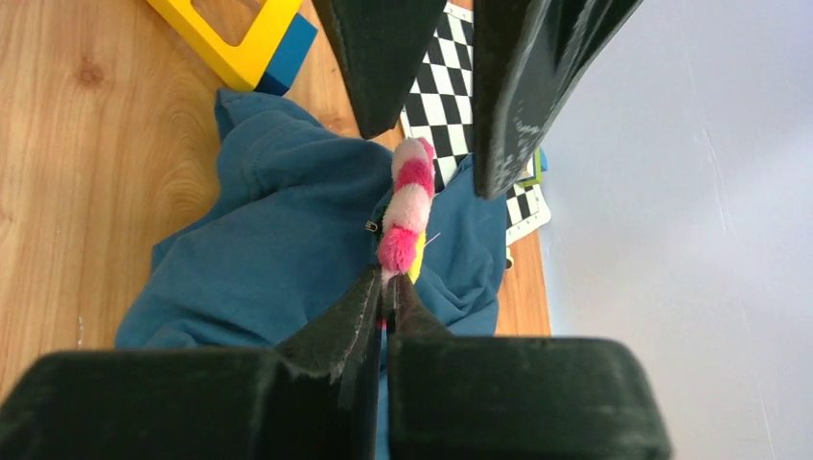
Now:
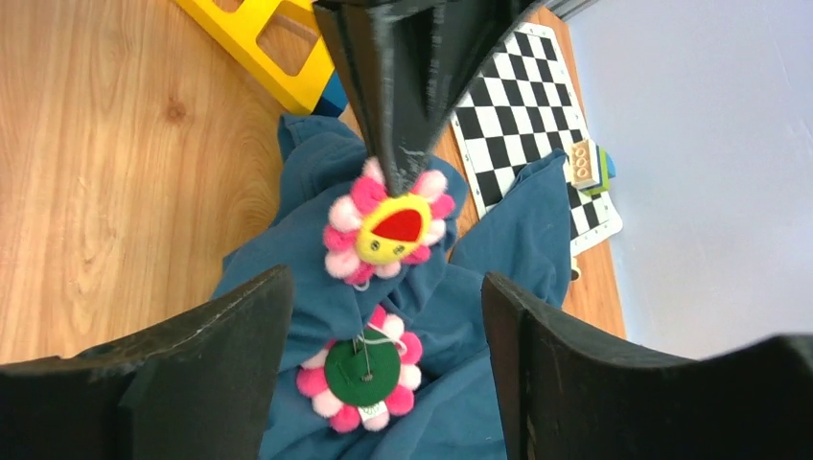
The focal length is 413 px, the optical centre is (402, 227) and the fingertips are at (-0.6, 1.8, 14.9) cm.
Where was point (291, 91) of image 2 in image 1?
[232, 63]
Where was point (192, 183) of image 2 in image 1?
[111, 159]
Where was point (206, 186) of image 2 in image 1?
[129, 164]
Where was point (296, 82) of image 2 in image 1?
[237, 54]
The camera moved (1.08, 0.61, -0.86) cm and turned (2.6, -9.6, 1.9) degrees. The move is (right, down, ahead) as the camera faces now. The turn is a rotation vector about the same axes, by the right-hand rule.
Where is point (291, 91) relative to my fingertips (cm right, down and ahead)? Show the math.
Match in image 1: (232, 63)
Lens distortion: small, but the point shifts too little to triangulate reliably
Depth by eye ≈ 27.6 cm
Right of the camera = (x - centre x) * depth / focal length = (291 - 402) * 27.6 / 413 = -7.4 cm
Down from the camera = (y - centre y) * depth / focal length = (91 - 227) * 27.6 / 413 = -9.1 cm
Offset = (right, down, depth) - fingertips = (-7.4, -9.1, 27.6) - (-0.6, 1.8, 14.9) = (-6.8, -10.9, 12.7) cm
Would closing now pinch that exact spot? no
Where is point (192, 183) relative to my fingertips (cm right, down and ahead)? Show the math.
Match in image 1: (111, 159)
Lens distortion: small, but the point shifts too little to triangulate reliably
Depth by eye ≈ 24.8 cm
Right of the camera = (x - centre x) * depth / focal length = (192 - 402) * 24.8 / 413 = -12.6 cm
Down from the camera = (y - centre y) * depth / focal length = (183 - 227) * 24.8 / 413 = -2.6 cm
Offset = (right, down, depth) - fingertips = (-12.6, -2.6, 24.8) - (-0.6, 1.8, 14.9) = (-12.0, -4.4, 9.9) cm
Would closing now pinch that exact spot? no
